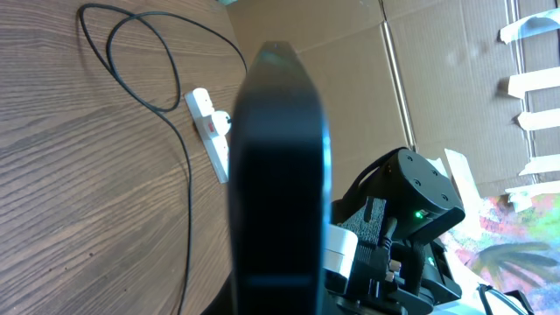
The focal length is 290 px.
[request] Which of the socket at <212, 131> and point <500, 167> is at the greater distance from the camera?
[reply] It's point <500, 167>.
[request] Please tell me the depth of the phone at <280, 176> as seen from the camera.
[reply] Depth: 48 mm.
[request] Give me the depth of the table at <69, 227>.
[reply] The camera is 313 mm from the table at <69, 227>.
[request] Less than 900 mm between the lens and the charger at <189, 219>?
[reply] yes
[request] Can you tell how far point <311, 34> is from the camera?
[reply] I'd say 868 mm.
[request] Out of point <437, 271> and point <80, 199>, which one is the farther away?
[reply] That's point <80, 199>.
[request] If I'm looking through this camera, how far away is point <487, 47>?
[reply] 760 mm or so.
